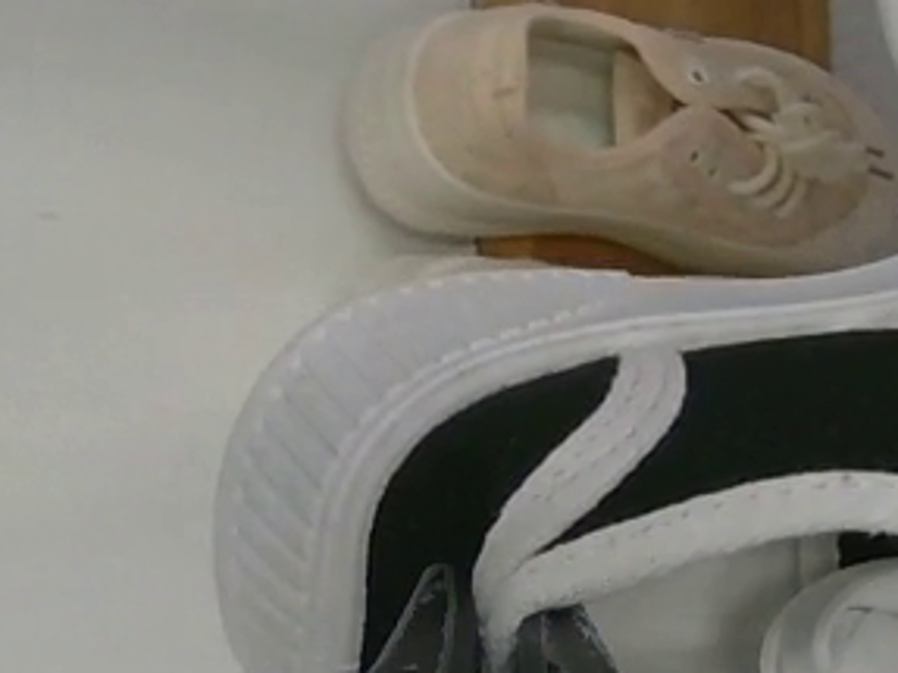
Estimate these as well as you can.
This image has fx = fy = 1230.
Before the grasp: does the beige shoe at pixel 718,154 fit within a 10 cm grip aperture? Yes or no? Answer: Yes.
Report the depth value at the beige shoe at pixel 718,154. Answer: 45.6 cm from the camera.
